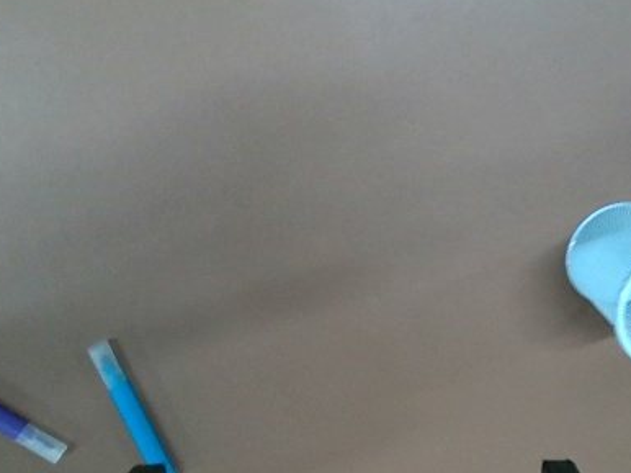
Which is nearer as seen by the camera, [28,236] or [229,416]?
[28,236]

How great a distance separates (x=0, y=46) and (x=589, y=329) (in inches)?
18.05

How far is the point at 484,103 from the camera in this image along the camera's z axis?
16.66 inches

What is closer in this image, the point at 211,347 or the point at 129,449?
the point at 211,347

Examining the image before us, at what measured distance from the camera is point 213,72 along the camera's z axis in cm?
42.8

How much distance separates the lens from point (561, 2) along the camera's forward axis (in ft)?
1.309

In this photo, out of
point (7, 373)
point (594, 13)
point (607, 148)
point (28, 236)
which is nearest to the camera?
point (594, 13)

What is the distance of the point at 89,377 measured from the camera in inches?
19.89

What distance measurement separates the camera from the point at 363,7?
409mm

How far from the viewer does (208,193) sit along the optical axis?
454mm

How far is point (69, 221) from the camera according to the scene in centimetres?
46.6

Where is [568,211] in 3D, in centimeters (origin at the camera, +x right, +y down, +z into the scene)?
(18.5, -1.8, 44.4)

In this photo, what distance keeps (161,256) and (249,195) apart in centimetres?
7.9

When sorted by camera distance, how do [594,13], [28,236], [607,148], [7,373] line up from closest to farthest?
1. [594,13]
2. [607,148]
3. [28,236]
4. [7,373]

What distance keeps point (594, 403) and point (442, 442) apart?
0.426 feet

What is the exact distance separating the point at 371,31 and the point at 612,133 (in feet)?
0.599

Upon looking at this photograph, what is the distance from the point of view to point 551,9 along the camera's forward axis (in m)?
0.401

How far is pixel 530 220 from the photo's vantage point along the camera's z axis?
0.447m

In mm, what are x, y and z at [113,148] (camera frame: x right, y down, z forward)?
(-134, -59, 447)

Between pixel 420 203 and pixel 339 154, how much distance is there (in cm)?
6.8

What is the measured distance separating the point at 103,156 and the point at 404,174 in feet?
0.673

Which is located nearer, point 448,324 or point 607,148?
point 607,148

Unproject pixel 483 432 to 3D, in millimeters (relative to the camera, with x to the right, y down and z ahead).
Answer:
(138, 162, 507)
